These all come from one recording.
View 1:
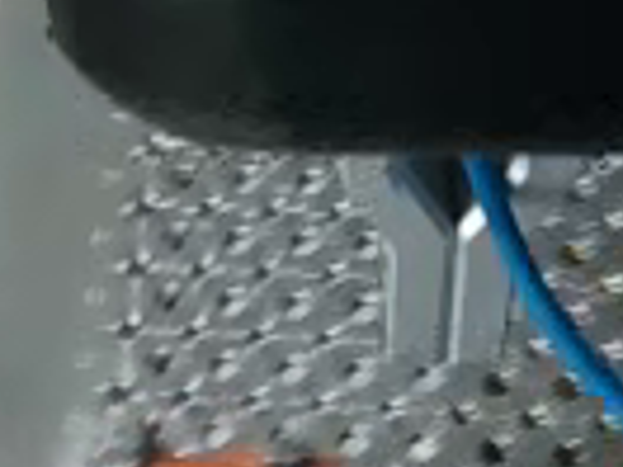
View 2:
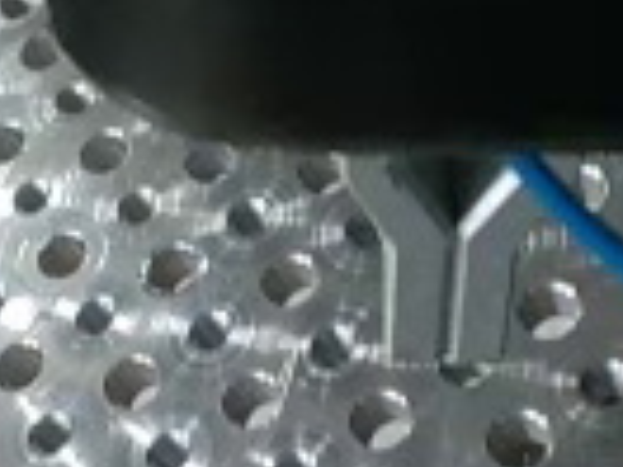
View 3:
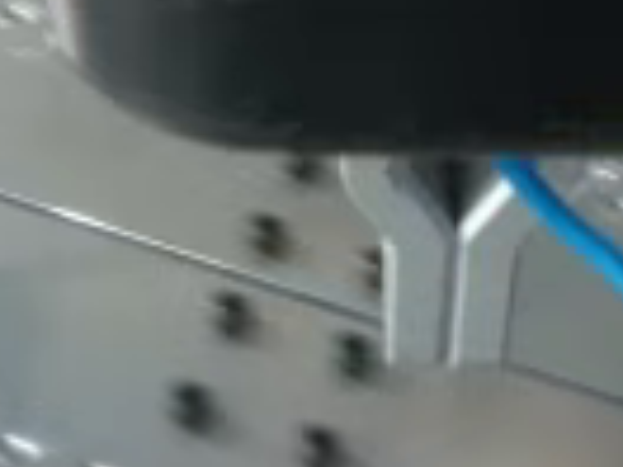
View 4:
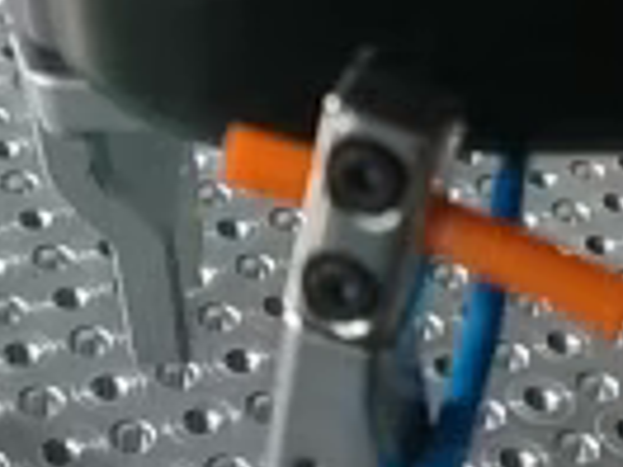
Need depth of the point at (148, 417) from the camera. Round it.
28 centimetres

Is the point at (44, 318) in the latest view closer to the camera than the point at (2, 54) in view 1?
yes

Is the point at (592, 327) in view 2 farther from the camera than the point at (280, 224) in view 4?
no

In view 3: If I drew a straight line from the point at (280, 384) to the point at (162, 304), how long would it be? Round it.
4 centimetres

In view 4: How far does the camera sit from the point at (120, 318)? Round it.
30 centimetres

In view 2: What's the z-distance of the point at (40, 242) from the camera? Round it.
23 centimetres

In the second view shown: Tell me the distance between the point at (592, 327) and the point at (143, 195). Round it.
8 centimetres

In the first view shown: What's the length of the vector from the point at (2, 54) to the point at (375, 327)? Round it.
16 centimetres

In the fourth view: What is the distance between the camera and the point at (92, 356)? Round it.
29 centimetres

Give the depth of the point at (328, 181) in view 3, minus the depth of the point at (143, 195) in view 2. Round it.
15 centimetres

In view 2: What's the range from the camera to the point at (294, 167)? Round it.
23 centimetres

